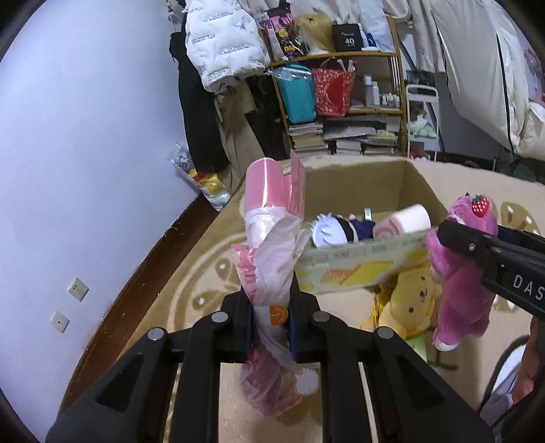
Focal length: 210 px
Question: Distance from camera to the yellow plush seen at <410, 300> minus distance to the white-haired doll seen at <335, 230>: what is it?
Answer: -9.2 cm

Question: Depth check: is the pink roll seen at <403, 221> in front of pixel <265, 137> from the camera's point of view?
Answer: yep

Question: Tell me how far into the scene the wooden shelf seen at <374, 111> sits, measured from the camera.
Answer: 89.7 cm

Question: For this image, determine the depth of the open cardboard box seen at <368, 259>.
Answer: 21.5 cm

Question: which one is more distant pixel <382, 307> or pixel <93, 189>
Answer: pixel <93, 189>

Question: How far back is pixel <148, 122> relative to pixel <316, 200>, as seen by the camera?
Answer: 57.9 cm

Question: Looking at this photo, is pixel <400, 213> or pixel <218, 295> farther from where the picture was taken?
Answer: pixel <218, 295>

